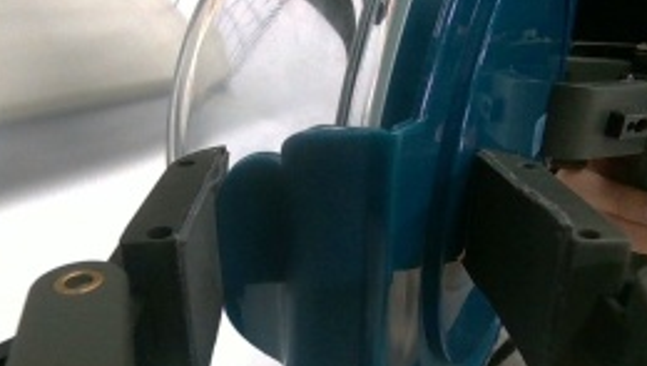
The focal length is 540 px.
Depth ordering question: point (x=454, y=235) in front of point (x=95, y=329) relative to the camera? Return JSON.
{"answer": false}
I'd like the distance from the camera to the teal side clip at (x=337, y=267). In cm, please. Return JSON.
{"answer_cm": 9.7}
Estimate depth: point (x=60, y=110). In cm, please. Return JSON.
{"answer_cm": 31.3}
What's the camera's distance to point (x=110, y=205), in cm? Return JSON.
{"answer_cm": 29.9}
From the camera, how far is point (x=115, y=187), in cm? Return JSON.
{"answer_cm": 30.8}
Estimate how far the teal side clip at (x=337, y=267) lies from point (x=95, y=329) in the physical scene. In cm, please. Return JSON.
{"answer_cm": 4.4}
